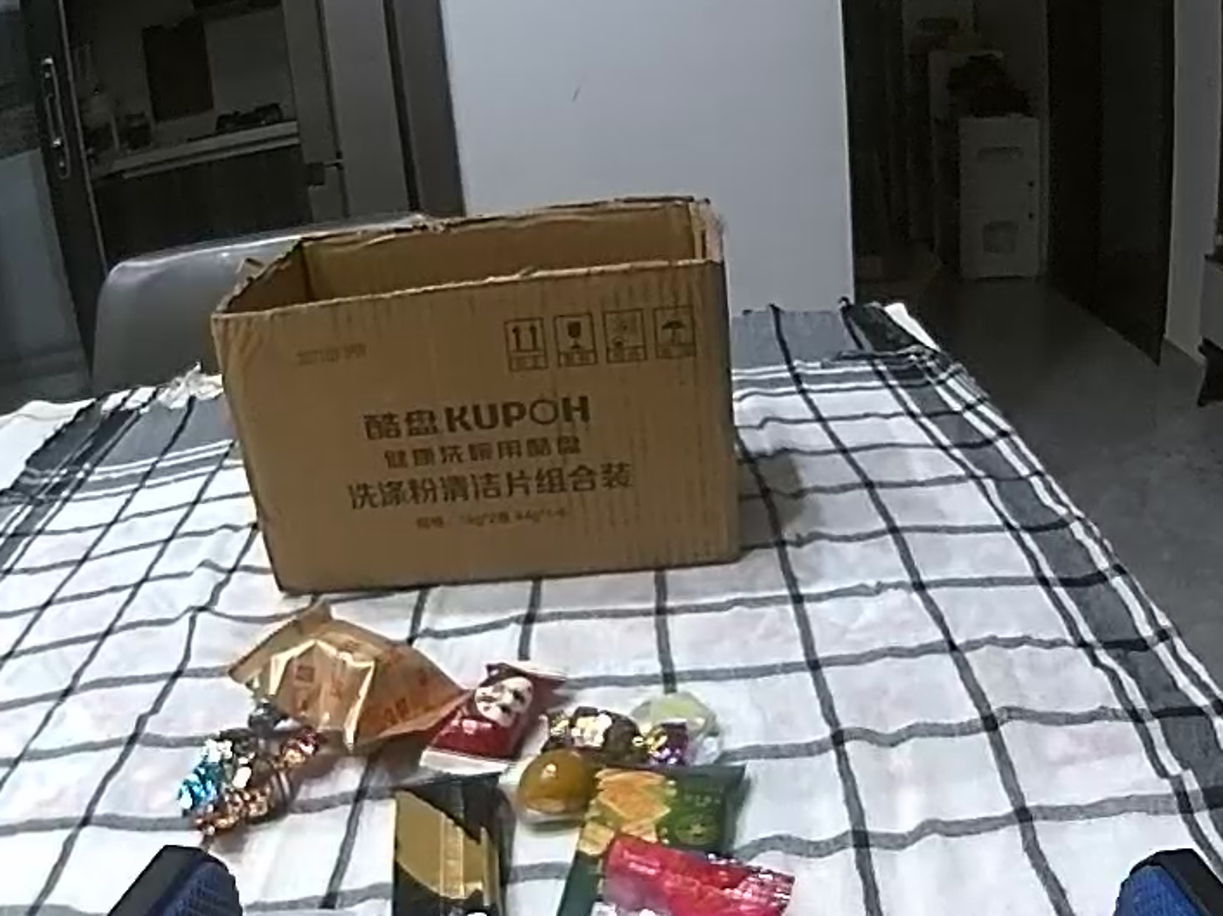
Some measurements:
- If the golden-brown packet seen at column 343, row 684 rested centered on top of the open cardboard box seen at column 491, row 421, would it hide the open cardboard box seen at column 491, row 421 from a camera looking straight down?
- no
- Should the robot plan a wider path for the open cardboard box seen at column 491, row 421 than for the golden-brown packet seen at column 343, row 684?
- yes
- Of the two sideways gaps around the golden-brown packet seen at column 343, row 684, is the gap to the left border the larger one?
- no
